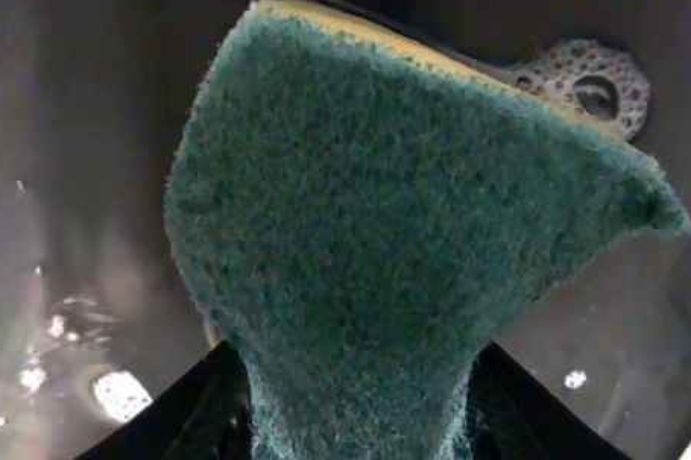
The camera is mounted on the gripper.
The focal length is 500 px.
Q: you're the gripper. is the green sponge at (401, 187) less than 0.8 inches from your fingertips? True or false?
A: False.
